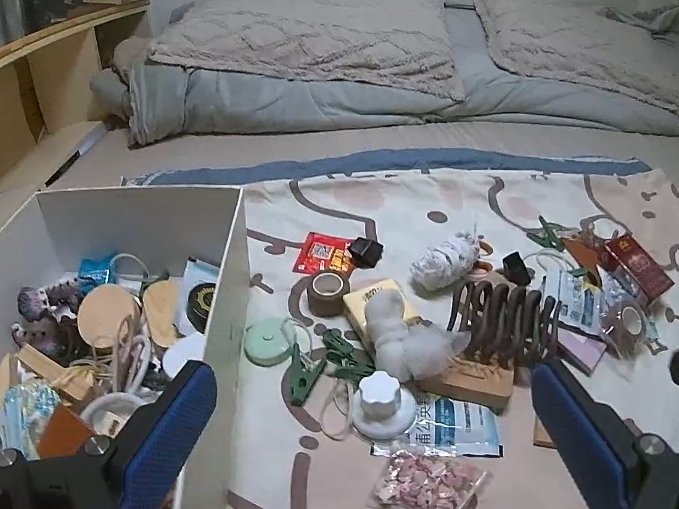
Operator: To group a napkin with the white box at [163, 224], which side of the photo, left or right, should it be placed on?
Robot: Left.
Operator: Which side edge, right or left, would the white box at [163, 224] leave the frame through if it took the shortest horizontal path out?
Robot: Left.
